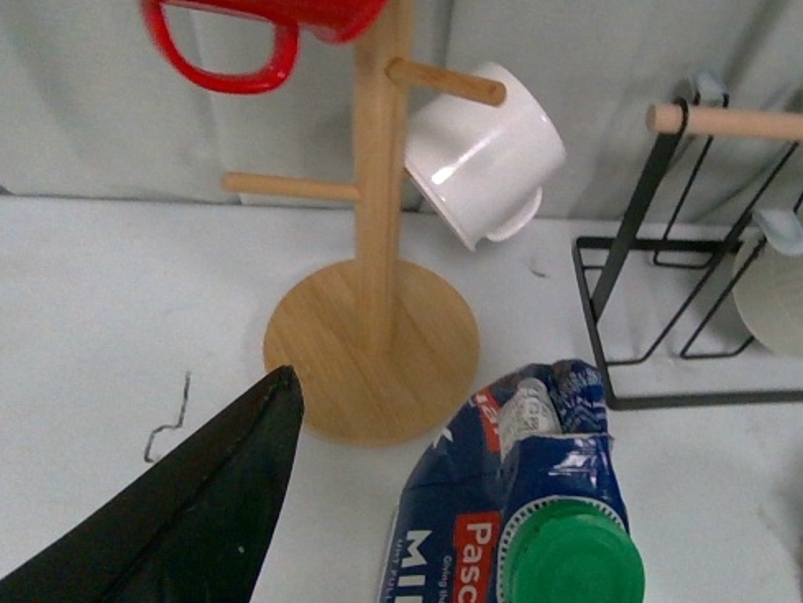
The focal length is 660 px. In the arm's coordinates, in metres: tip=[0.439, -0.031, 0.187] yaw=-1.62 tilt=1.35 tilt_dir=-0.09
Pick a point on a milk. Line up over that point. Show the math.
Milk: at (521, 524)
Spot straight below the gripper: (483, 539)
Offset right in the image ≈ 0.007 m
Offset up in the image ≈ 0.001 m
Image right, in the arm's axes = (cos(yaw), sin(yaw)) = (cos(-1.62), sin(-1.62)) = (-0.049, -0.999)
Image up, in the arm's axes = (-sin(yaw), cos(yaw)) = (0.999, -0.049)
Move = offset right × image right + offset up × image up = 0.007 × (-0.049, -0.999) + 0.001 × (0.999, -0.049) = (0.001, -0.007) m
Target = tip + move = (0.439, -0.031) + (0.001, -0.007) = (0.440, -0.038) m
Length of the move = √(0.001² + (-0.007)²) = 0.007 m
Lined up to begin with (within 0.02 m)? 0.007 < 0.02, so yes
